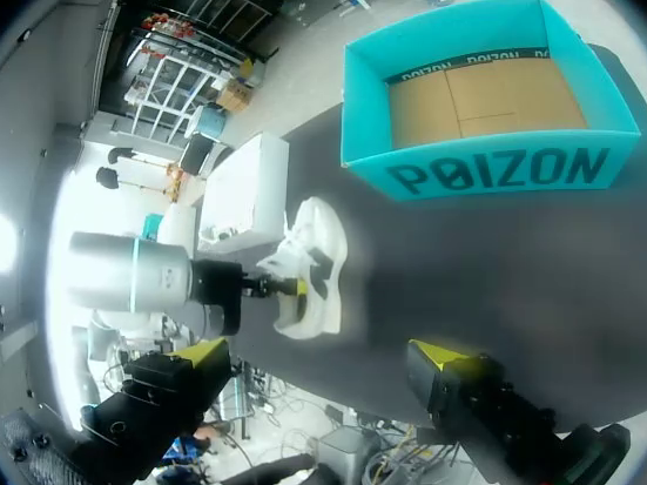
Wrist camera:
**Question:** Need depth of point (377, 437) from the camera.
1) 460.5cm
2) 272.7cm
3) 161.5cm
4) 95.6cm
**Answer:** 4

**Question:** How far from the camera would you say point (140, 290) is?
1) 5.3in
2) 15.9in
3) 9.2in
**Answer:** 3

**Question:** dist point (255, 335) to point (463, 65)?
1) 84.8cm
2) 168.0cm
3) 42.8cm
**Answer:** 1

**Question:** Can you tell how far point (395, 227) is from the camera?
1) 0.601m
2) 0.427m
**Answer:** 2

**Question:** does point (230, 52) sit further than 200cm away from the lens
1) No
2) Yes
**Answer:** 2

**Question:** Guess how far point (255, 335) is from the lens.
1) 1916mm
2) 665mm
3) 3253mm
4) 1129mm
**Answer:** 2

